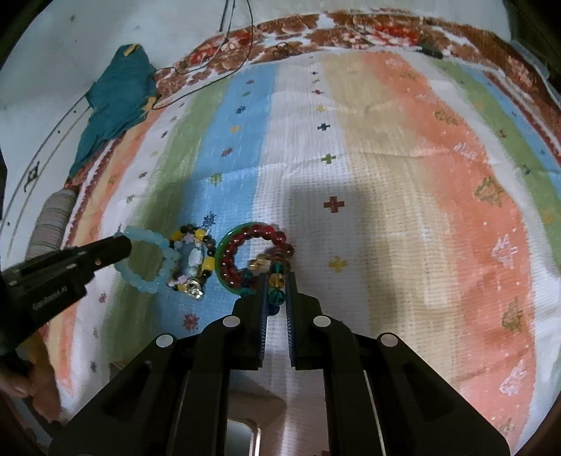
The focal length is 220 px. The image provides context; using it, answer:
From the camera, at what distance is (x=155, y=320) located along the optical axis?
19.7 centimetres

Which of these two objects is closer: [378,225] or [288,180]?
[378,225]

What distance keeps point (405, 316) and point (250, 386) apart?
14.2cm

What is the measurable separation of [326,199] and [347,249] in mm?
56

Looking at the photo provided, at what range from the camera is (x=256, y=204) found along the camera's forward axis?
9.04 inches

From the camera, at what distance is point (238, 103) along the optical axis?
1.178 ft

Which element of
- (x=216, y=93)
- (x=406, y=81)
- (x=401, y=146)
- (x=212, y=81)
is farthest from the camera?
(x=212, y=81)

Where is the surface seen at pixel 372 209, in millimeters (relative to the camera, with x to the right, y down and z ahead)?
(86, -18, 189)

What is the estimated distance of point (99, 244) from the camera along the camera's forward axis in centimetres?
11.6

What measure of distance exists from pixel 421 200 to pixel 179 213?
0.285m

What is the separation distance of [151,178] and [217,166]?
5.83 inches

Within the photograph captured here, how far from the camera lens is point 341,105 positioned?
277 mm

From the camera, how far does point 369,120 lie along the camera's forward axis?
0.245 metres

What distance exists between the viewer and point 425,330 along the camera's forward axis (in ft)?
0.423

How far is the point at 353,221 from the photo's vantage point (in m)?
0.190

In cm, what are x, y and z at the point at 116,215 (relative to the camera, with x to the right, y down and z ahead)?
(-29.5, -2.5, 30.9)

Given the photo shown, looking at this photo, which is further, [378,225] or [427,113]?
[427,113]

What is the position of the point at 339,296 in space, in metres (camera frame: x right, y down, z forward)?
(0.048, 0.054, 0.164)

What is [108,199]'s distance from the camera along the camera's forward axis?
0.353 meters

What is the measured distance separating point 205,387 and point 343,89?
39.8cm

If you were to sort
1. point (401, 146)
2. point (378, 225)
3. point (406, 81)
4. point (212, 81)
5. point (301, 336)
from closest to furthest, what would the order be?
point (301, 336) → point (378, 225) → point (401, 146) → point (406, 81) → point (212, 81)

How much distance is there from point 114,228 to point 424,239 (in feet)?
1.439

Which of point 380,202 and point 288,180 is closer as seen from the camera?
point 380,202
